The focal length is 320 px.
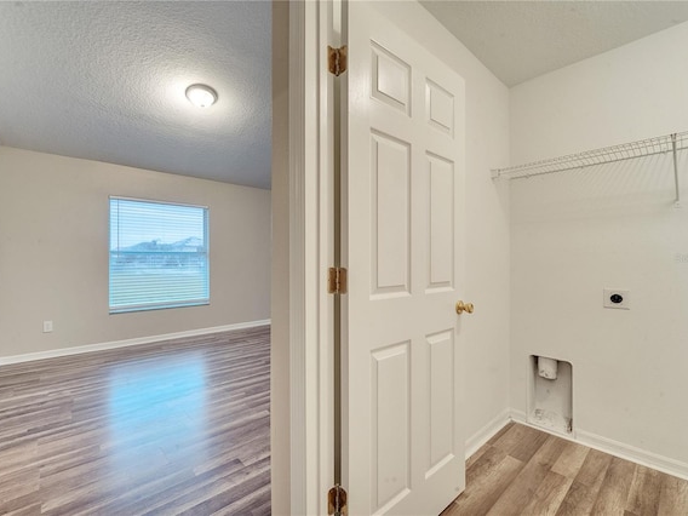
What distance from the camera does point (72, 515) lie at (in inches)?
56.5

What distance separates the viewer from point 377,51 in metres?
1.23

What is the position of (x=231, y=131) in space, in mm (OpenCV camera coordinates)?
(-1158, -1301, 3284)

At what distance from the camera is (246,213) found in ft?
17.7

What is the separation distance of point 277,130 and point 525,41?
1.67 meters

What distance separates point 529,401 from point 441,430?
3.94 feet

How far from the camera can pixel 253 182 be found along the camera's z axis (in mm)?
5148

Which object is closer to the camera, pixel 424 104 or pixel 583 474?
pixel 424 104

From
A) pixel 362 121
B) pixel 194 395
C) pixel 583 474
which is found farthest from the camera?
pixel 194 395

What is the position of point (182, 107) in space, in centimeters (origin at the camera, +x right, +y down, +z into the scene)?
(-139, -129, 272)

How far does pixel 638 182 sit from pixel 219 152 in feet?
12.4

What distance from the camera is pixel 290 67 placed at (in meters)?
1.11

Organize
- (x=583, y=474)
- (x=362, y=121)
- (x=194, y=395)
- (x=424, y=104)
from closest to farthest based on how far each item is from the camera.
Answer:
(x=362, y=121)
(x=424, y=104)
(x=583, y=474)
(x=194, y=395)

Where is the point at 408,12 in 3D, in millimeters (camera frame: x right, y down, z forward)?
(311, -1193, 1592)

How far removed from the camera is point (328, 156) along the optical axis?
112 cm

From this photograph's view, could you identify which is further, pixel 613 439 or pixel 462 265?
pixel 613 439

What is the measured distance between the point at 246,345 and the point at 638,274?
13.1 feet

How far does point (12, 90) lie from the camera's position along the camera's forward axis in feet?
7.78

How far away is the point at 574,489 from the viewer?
168cm

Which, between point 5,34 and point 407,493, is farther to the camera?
point 5,34

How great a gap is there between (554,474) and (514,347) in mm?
790

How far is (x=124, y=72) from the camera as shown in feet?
7.23

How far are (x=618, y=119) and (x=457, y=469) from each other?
2.16 meters
